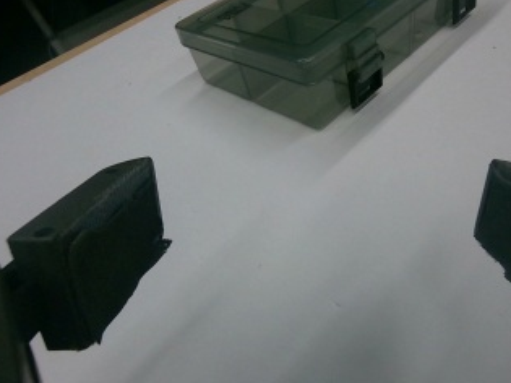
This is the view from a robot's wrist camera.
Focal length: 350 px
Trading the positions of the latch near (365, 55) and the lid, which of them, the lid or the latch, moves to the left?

the latch

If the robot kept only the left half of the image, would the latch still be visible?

no

